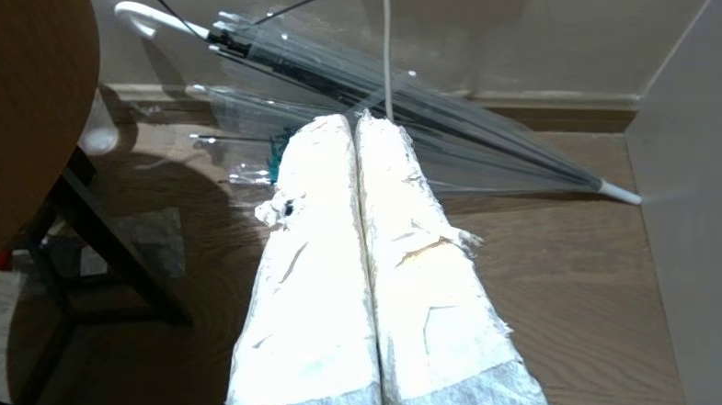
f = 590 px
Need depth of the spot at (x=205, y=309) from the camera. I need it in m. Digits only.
0.771
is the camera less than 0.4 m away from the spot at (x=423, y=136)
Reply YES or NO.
NO.
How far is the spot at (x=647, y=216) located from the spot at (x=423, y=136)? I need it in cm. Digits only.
33.0
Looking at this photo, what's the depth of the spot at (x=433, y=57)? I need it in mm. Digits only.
776
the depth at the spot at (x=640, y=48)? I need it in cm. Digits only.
75.9
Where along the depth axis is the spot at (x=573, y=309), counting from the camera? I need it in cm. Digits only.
78.4
